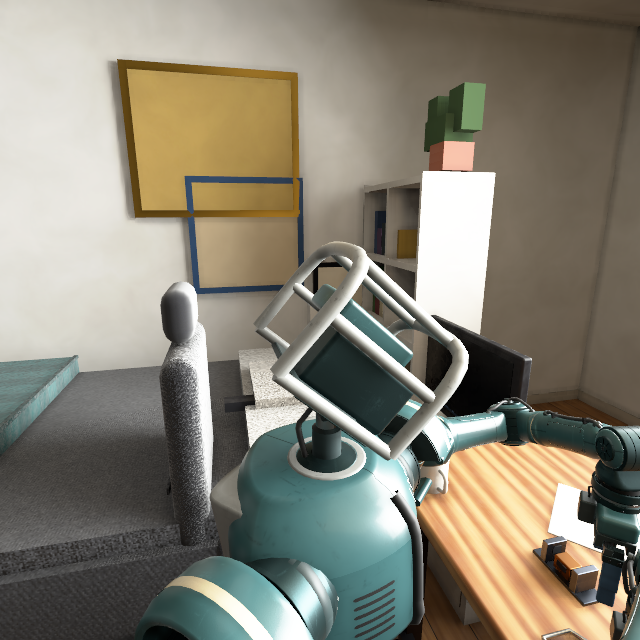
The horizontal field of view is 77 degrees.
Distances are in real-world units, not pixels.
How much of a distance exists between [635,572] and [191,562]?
1053 mm

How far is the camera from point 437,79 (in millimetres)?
2475

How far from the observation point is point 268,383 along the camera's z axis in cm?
174.9

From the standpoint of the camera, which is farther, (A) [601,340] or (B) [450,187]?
(A) [601,340]

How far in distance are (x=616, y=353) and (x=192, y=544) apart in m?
3.168

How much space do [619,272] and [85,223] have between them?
3.534m

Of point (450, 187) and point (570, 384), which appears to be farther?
point (570, 384)

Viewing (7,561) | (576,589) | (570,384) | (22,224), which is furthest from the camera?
(570,384)

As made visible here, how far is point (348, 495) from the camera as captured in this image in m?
0.463

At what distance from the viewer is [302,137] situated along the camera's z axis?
2.377 m

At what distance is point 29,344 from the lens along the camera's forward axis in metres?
2.308

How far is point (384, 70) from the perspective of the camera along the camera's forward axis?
2.393 metres

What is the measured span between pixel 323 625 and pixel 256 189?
2257 millimetres

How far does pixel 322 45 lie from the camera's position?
228.5 cm

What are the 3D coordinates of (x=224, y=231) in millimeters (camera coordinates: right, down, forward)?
(-561, -520, 2375)

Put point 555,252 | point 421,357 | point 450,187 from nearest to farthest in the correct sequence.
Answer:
point 450,187 < point 421,357 < point 555,252

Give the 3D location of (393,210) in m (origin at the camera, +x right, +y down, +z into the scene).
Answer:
(0.394, -0.586, 2.163)

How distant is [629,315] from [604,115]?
1.403 metres

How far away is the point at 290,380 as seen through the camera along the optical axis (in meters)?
0.386

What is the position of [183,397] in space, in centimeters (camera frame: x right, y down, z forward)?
(-35.2, 20.0, 104.2)

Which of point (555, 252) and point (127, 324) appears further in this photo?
point (555, 252)

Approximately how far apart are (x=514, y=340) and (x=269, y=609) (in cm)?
312.7

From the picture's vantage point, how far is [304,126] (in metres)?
2.366
